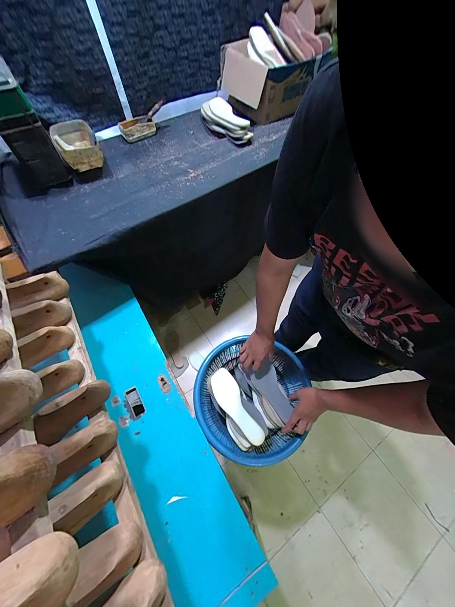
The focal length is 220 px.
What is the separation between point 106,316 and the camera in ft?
2.60

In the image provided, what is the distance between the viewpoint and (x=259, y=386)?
74.0 cm

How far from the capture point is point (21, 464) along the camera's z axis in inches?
8.14

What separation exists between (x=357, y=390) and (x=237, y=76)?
1179 mm

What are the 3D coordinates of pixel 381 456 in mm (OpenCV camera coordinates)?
(792, 786, 1123)

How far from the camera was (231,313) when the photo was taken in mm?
1462

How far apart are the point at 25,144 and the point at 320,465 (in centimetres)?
170.1

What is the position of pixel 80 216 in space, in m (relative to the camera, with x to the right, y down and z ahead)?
(-0.443, -0.262, 0.660)

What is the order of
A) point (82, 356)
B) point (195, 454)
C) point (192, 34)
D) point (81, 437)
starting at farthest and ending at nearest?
point (192, 34), point (195, 454), point (82, 356), point (81, 437)

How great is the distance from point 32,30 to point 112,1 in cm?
24.8

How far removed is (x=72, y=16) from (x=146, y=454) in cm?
125.5

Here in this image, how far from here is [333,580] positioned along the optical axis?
922 mm

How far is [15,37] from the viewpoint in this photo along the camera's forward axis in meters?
0.67

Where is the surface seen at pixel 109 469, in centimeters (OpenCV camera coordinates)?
(-20.1, 28.4, 37.3)

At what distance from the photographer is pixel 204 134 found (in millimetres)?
877

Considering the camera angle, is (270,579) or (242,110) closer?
(270,579)

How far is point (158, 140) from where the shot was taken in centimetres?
83.5

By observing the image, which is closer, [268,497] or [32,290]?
[32,290]

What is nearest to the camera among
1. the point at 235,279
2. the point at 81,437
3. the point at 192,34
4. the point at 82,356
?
the point at 81,437

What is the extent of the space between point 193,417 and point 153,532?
0.26 meters

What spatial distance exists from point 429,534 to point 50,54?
2.37 m

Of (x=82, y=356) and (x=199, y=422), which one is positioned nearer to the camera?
(x=82, y=356)

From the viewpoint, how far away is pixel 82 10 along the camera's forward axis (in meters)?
0.68
